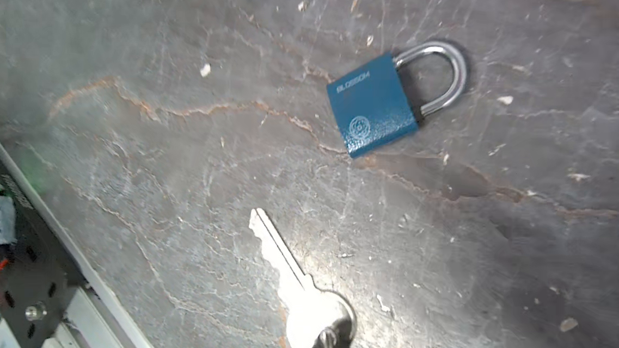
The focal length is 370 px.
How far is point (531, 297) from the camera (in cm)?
15.1
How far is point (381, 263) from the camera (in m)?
0.176
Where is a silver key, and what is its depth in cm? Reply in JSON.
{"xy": [295, 284], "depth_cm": 19.2}
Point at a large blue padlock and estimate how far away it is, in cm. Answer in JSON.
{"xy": [380, 105], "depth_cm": 16.8}
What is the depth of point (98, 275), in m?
0.253
